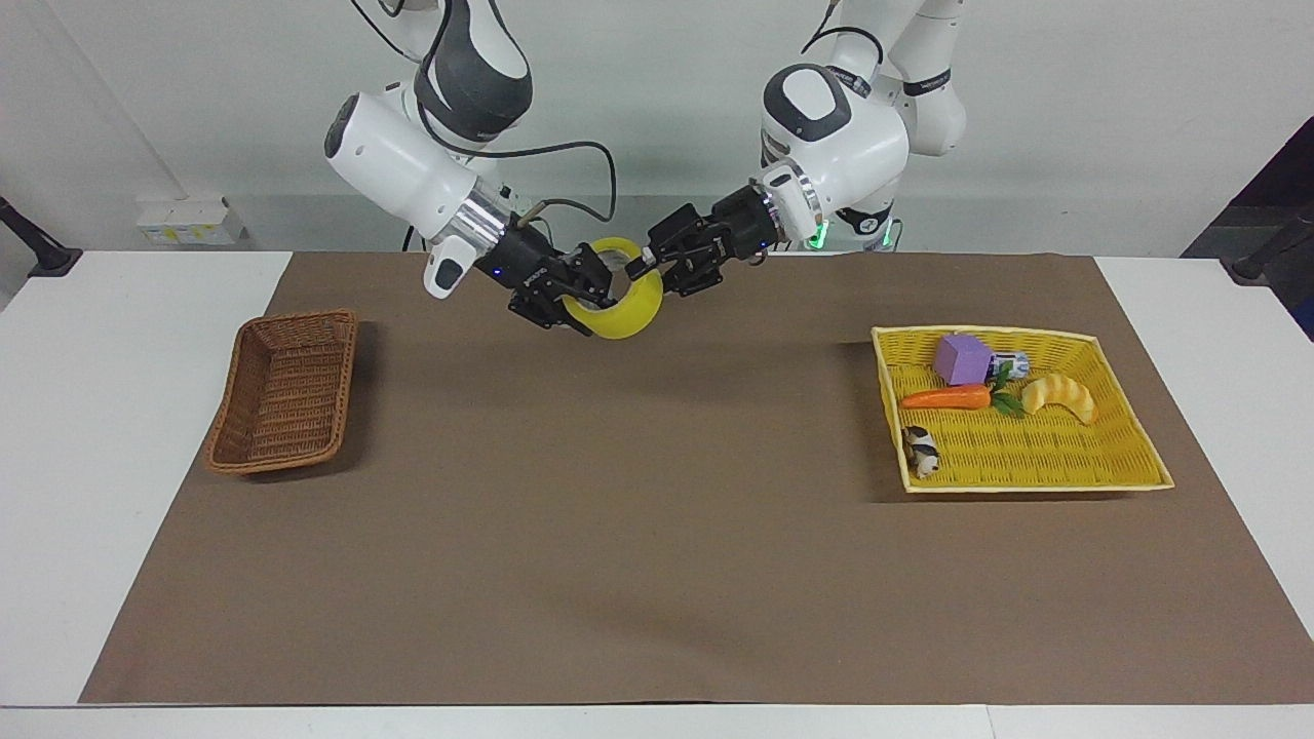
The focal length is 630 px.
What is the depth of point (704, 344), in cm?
111.6
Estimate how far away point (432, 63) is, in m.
0.608
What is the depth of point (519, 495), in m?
0.942
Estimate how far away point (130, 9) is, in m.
1.439
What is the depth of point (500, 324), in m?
1.137
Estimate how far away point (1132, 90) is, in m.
1.665
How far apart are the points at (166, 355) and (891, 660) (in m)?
1.241
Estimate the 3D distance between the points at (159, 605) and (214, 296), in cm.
58.1
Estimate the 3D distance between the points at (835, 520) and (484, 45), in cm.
75.3
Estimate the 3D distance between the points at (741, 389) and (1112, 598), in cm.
59.1
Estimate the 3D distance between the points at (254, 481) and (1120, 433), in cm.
132.6
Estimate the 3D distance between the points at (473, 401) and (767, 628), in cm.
57.3
